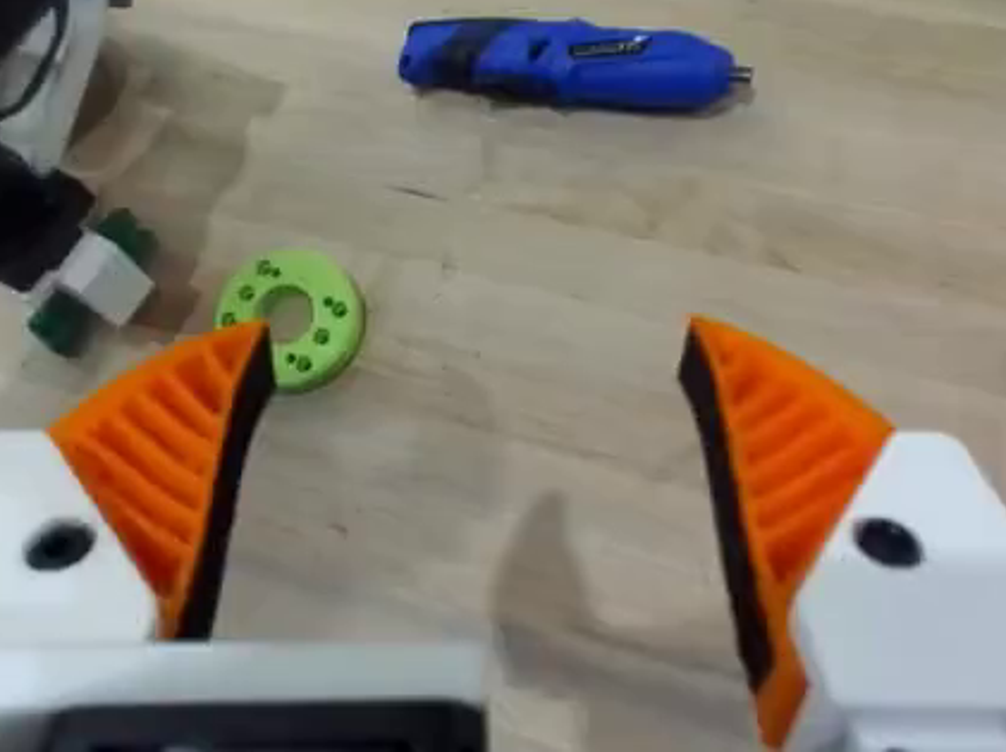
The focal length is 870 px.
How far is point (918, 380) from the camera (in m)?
0.479
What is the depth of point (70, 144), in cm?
62.1
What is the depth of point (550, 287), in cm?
53.1
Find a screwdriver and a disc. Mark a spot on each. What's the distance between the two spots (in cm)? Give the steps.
Screwdriver: pixel (567, 60), depth ≈ 52.9 cm
Disc: pixel (295, 318), depth ≈ 54.7 cm
Gap in the image plane ≈ 23.0 cm
Depth gap = 54.7 − 52.9 = 1.8 cm
Straight-line distance = √(gap in the image plane² + depth gap²) = √(23.0² + 1.8²) = 23.1 cm
